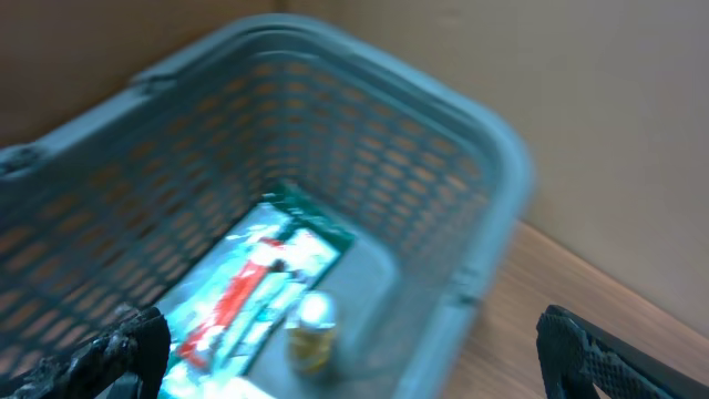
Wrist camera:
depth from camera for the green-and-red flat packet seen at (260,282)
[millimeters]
The camera is 446 millimeters from the green-and-red flat packet seen at (260,282).
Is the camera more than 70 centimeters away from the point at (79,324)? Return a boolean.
false
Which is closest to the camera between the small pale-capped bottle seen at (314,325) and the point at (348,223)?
The small pale-capped bottle seen at (314,325), it seems.
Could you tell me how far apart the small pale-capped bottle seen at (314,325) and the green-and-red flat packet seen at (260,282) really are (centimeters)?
approx 14.6 centimeters
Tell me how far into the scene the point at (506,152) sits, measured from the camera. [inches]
12.1 inches, roughly.
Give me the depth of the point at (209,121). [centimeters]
I'd say 36.0 centimeters.
